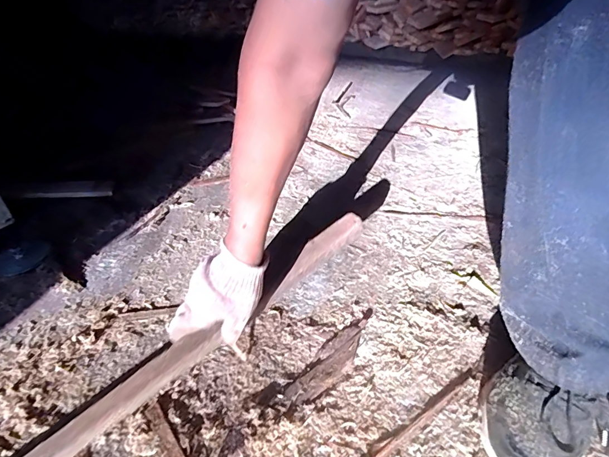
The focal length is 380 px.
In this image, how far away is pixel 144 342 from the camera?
0.58 meters

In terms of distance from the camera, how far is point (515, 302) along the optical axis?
429 millimetres

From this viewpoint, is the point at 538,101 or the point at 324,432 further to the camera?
the point at 324,432

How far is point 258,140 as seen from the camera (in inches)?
14.31

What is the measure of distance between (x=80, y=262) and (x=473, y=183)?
0.89m

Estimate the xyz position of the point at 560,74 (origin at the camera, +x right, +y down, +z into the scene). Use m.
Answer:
(0.190, -0.114, 0.294)

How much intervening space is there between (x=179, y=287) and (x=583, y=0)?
2.092 feet

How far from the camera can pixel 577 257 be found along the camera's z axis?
352 mm

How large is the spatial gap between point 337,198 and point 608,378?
23.90 inches

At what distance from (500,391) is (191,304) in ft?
1.27

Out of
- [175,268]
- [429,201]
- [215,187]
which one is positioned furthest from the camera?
[215,187]

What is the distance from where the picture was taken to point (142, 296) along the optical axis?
26.11 inches

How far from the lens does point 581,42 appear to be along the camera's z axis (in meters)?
0.28

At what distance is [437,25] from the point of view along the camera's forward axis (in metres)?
1.20

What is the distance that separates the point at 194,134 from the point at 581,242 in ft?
3.65

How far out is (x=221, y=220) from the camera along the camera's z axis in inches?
33.88

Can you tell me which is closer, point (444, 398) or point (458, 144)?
point (444, 398)

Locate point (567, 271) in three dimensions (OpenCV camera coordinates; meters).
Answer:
(0.239, 0.039, 0.358)

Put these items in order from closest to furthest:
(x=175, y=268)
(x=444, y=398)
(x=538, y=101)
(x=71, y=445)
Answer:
(x=538, y=101) < (x=71, y=445) < (x=444, y=398) < (x=175, y=268)

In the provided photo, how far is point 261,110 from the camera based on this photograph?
13.60 inches

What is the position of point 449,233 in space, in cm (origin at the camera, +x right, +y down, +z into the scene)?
(29.0, 1.1, 78.5)

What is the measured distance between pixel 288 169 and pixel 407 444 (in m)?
0.35

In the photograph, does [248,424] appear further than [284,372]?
No
